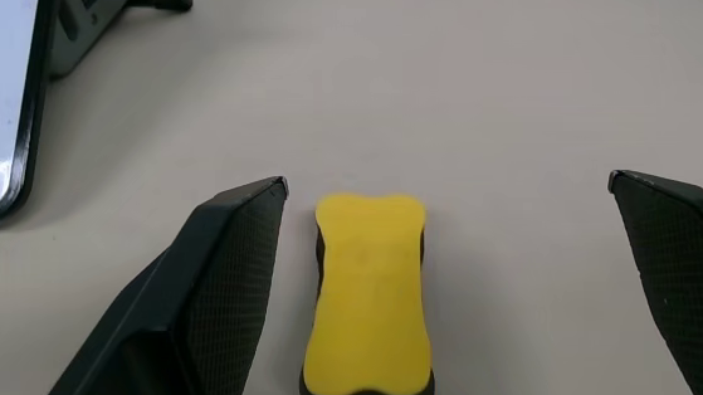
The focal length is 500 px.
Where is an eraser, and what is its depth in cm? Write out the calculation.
Location: (371, 305)
Edge pixels: (315, 308), (423, 308)
Apparent size = 423 - 315 = 108 px
Real size ≈ 3.1 cm
Depth = focal length × real size / apparent size = 500 × 3.1 / 108 = 14.4 cm
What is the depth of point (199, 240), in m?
0.069
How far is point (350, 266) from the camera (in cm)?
15.2
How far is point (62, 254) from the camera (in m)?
0.170
